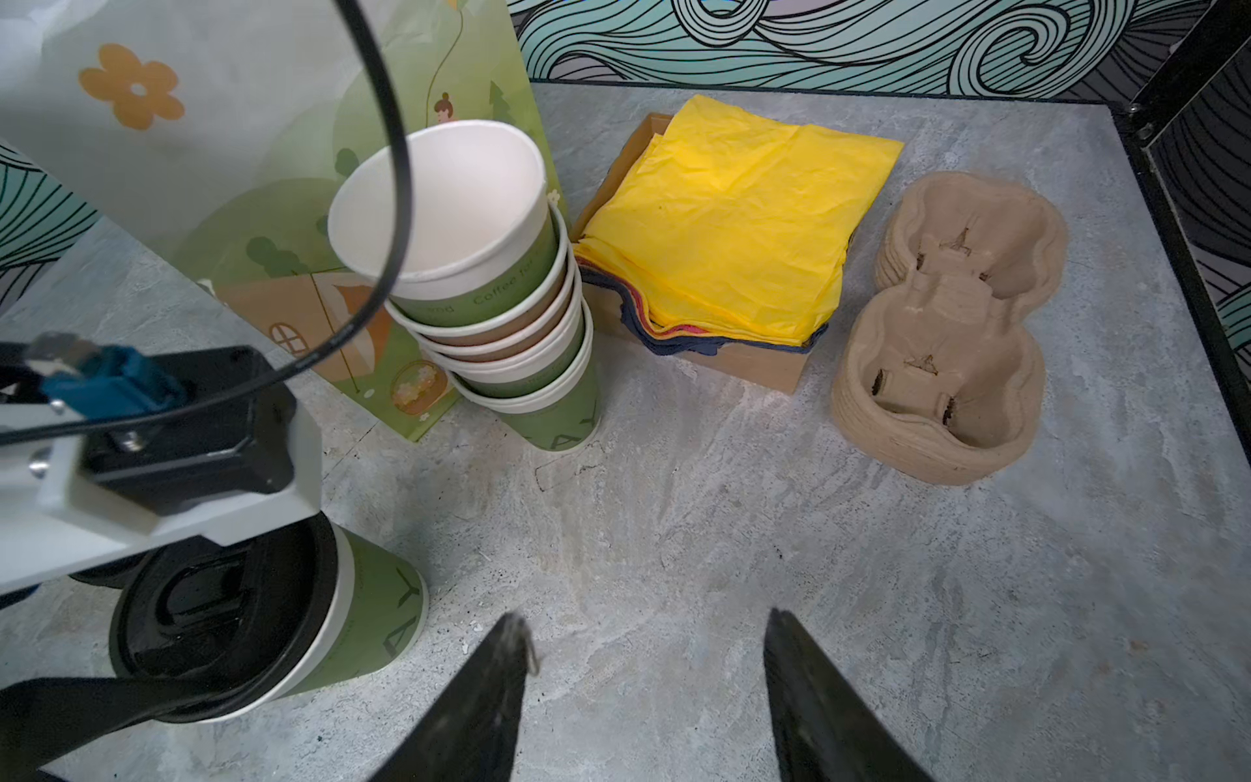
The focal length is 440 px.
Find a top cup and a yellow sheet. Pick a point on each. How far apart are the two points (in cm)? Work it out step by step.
Top cup: at (479, 256), depth ≈ 15.9 cm
Yellow sheet: at (732, 216), depth ≈ 37.9 cm
Offset in the image plane ≈ 16.7 cm
Depth offset = 37.9 - 15.9 = 22.0 cm
Total distance = √(offset in the image plane² + depth offset²) = √(16.7² + 22.0²) = 27.6 cm
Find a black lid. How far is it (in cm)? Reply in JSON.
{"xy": [219, 614], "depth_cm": 18.0}
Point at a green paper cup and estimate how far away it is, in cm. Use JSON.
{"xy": [554, 416], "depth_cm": 27.0}
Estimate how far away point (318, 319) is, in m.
0.250
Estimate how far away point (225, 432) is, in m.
0.113
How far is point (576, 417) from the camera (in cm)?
29.4
